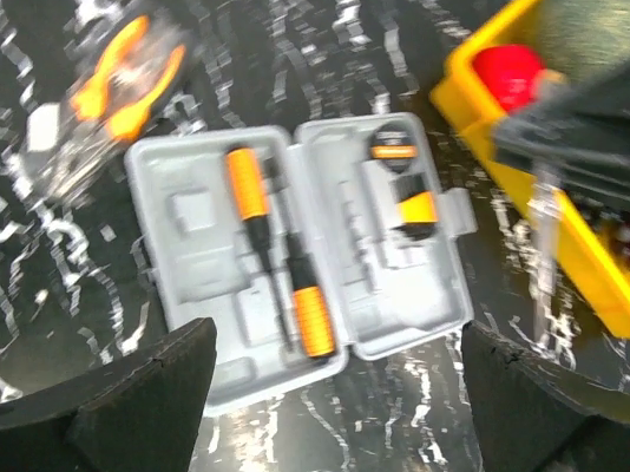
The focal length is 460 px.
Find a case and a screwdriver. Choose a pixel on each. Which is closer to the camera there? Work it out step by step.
Case: pixel (395, 297), depth ≈ 40.6 cm
Screwdriver: pixel (251, 200), depth ≈ 34.9 cm
Comparison: 34.9 < 40.6
Closer: screwdriver
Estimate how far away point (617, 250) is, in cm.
52.4
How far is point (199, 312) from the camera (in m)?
0.331
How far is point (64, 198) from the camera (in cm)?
30.9
